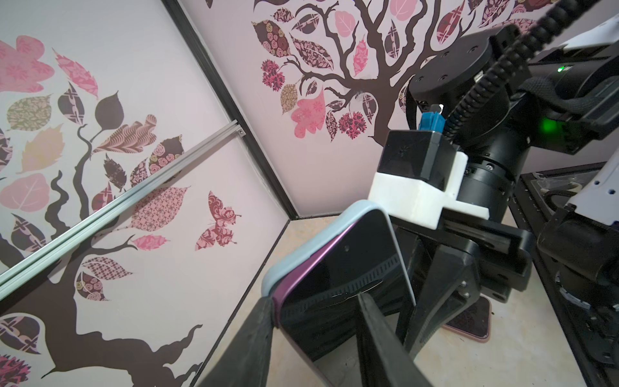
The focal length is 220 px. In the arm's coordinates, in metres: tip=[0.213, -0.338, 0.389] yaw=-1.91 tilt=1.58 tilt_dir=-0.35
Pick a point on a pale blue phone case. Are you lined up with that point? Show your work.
Pale blue phone case: pixel (313, 248)
Spot straight below the gripper: (311, 309)
Gap right in the picture: about 0.010 m
Gap up in the picture: about 0.015 m
Picture right, in the arm's axes = (cos(yaw), sin(yaw)) = (cos(-1.91), sin(-1.91)) = (-0.333, -0.943)
Picture up, in the arm's axes = (-sin(yaw), cos(yaw)) = (0.943, -0.333)
Move = gap right * picture right + gap up * picture up = 0.010 * (-0.333, -0.943) + 0.015 * (0.943, -0.333) = (0.011, -0.014) m
Target = tip + move = (0.213, -0.338) + (0.011, -0.014) = (0.224, -0.352) m
Distance to move = sqrt(0.011^2 + (-0.014)^2) = 0.018 m
Lined up (within 0.02 m)? 0.018 < 0.02, so yes
